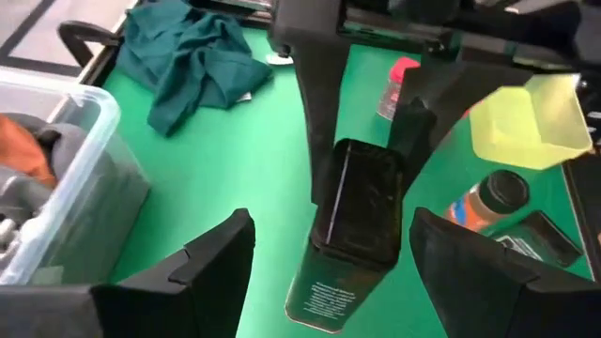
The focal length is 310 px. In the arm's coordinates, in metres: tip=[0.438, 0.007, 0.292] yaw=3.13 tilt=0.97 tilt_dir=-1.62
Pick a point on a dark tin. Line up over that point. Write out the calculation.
Dark tin: at (353, 248)
Spot straight below the gripper: (331, 224)
Offset right in the picture ≈ 0.006 m
Offset up in the picture ≈ -0.011 m
Picture right, in the arm's axes = (cos(yaw), sin(yaw)) = (cos(3.13), sin(3.13)) = (-1.000, 0.012)
Picture up, in the arm's axes = (-sin(yaw), cos(yaw)) = (-0.012, -1.000)
Move = offset right * picture right + offset up * picture up = 0.006 * (-1.000, 0.012) + (-0.011) * (-0.012, -1.000) = (-0.006, 0.011) m
Goal = tip + move = (0.438, 0.007) + (-0.006, 0.011) = (0.432, 0.018) m
Distance to move = sqrt((-0.006)^2 + 0.011^2) = 0.013 m
Lined up to begin with (within 0.02 m)? 0.013 < 0.02, so yes
